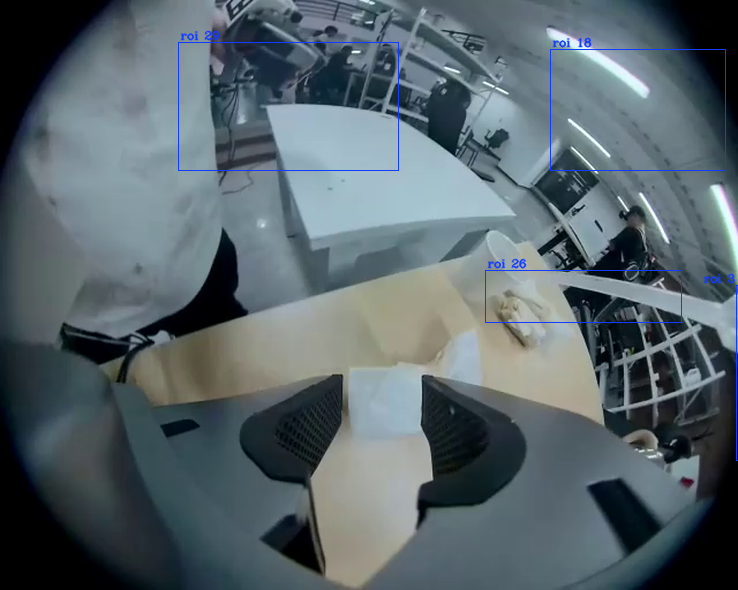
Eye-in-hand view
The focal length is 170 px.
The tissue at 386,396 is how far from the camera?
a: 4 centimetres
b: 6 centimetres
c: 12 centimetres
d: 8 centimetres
c
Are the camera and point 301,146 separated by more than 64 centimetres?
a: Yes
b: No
b
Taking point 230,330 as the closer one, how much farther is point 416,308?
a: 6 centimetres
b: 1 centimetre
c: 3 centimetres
a
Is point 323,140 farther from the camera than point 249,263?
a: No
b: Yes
a
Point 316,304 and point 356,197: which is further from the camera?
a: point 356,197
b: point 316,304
a
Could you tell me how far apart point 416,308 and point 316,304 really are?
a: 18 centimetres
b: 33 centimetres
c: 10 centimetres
c
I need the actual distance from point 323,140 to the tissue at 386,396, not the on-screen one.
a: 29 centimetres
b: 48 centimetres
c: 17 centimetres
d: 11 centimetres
b
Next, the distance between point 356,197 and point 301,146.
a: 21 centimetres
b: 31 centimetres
a
